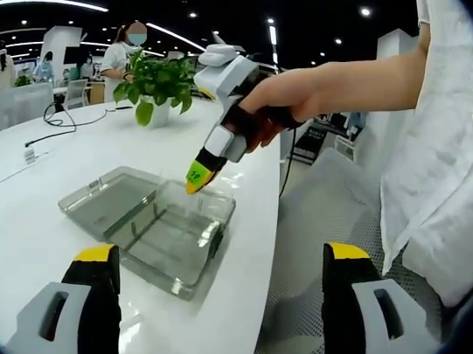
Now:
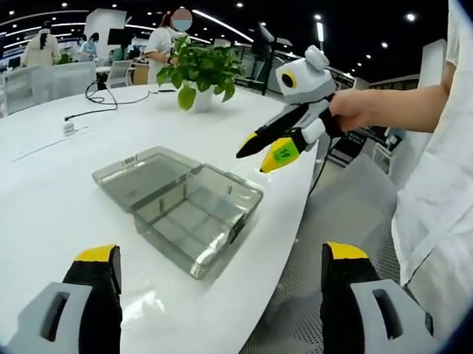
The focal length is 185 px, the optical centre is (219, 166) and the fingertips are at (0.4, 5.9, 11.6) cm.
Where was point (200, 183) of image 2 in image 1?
[169, 200]
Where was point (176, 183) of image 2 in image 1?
[145, 204]
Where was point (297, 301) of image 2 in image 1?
[290, 302]
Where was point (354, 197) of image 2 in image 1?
[327, 193]
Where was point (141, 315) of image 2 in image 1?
[134, 347]
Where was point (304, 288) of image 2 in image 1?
[293, 289]
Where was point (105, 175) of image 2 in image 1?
[71, 202]
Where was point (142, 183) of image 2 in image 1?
[110, 208]
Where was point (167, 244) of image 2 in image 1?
[147, 268]
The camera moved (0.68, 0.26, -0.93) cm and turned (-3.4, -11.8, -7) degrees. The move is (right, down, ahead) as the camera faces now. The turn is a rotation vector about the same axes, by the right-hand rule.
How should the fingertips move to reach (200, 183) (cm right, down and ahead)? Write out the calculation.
In image 1: (169, 200)
Lens distortion: small
With the camera's turn undone = (169, 200) rotated by (3.4, 11.8, 7) degrees = (206, 184)
Parallax in x = 206 - 200 = 6 px, too small to triangulate
Depth by eye: about 32.9 cm
Right of the camera: about -3.3 cm
Down from the camera: about 3.2 cm
From the fingertips = (right, down, depth) - fingertips = (-3.3, 3.2, 32.9) - (0.4, 5.9, 11.6) = (-3.7, -2.7, 21.3) cm
Would closing now pinch that exact spot? no
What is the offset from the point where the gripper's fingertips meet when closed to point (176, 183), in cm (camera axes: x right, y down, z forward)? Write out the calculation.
In image 1: (145, 204)
Lens distortion: small
With the camera's turn undone = (145, 204) rotated by (3.4, 11.8, 7) degrees = (184, 184)
Parallax in x = 184 - 176 = 8 px, too small to triangulate
Depth by eye: about 27.2 cm
Right of the camera: about -6.5 cm
Down from the camera: about 2.7 cm
From the fingertips = (right, down, depth) - fingertips = (-6.5, 2.7, 27.2) - (0.4, 5.9, 11.6) = (-6.9, -3.2, 15.6) cm
Would closing now pinch that exact spot? no
